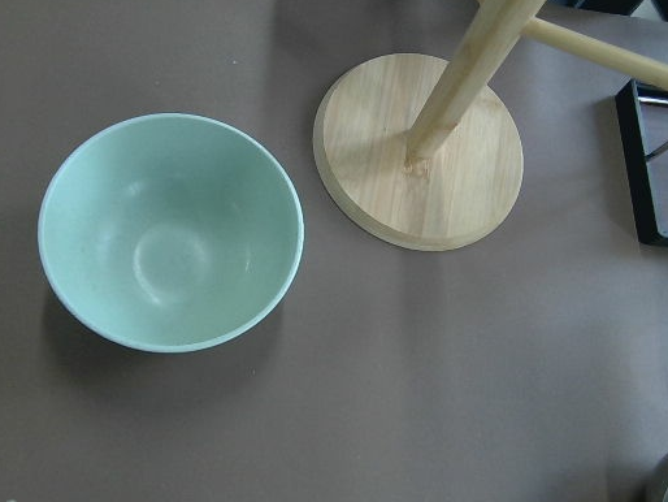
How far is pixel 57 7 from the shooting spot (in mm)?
408

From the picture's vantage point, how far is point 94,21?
16.10 inches

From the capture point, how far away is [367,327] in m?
0.37

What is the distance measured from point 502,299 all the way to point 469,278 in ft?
0.08

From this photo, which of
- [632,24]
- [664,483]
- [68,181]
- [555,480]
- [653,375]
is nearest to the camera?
[68,181]

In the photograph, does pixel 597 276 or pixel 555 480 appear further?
pixel 597 276

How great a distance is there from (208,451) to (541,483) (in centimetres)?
19.6

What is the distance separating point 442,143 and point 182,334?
0.21 meters

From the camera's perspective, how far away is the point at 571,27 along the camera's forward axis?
1.621ft

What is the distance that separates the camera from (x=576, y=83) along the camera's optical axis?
0.47m

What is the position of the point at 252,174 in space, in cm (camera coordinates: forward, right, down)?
(34.2, -4.6, -4.3)

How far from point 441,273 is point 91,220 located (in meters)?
0.22

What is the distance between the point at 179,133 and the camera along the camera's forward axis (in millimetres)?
337

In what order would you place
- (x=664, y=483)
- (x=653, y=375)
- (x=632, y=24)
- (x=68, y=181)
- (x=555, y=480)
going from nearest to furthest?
1. (x=68, y=181)
2. (x=664, y=483)
3. (x=555, y=480)
4. (x=653, y=375)
5. (x=632, y=24)

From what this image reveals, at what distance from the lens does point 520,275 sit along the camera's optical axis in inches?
15.92

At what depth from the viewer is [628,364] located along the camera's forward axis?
0.40 metres

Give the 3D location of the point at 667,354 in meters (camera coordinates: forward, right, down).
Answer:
(0.405, 0.222, 0.069)

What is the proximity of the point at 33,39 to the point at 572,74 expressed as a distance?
0.39 m

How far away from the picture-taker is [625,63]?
0.27 meters

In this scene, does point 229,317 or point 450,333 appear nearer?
point 229,317

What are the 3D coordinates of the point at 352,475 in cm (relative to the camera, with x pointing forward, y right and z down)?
(33.8, 1.1, 12.7)

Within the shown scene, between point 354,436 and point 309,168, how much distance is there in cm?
17.4

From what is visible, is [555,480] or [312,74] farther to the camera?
[312,74]
